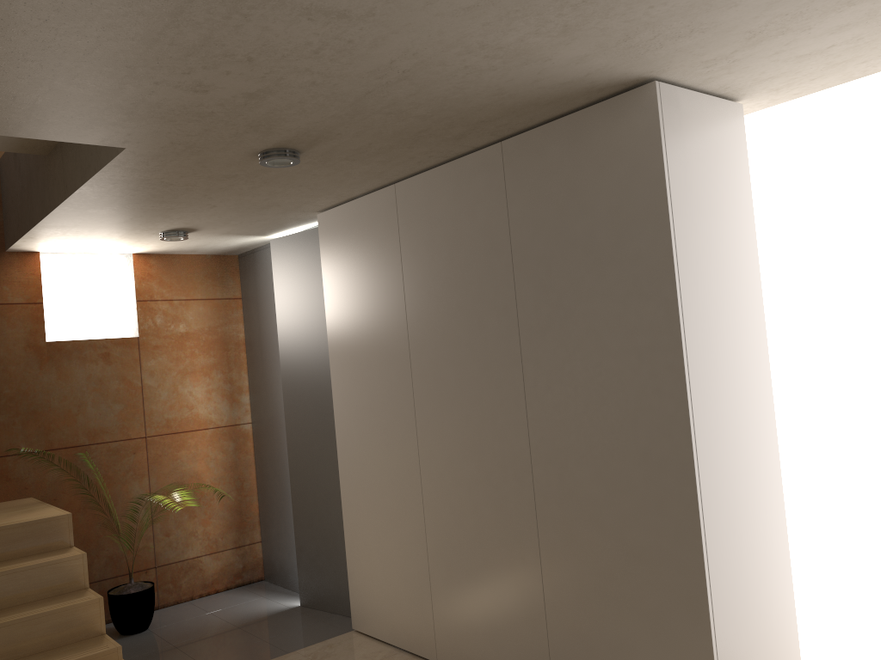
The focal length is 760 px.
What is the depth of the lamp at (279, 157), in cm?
328.5
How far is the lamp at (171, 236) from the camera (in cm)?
483.5
